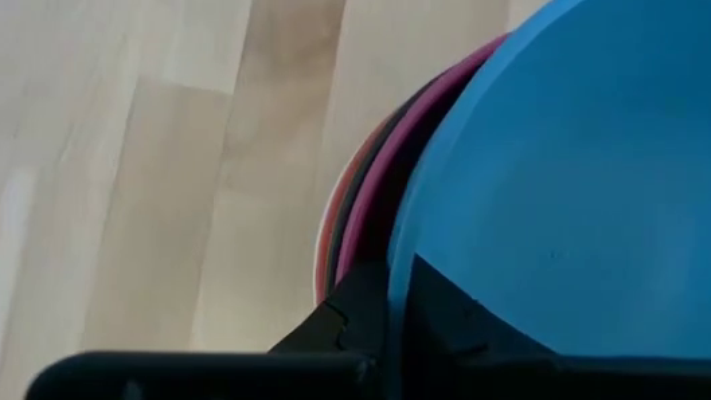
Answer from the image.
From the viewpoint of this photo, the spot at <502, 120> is 11.4 centimetres away.
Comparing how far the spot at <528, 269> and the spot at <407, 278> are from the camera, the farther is the spot at <528, 269>.
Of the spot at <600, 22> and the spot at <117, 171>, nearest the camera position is the spot at <600, 22>.
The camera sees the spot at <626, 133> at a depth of 12.9 centimetres.
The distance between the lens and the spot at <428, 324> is 7.0 centimetres.
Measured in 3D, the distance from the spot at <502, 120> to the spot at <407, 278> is 5.4 centimetres.
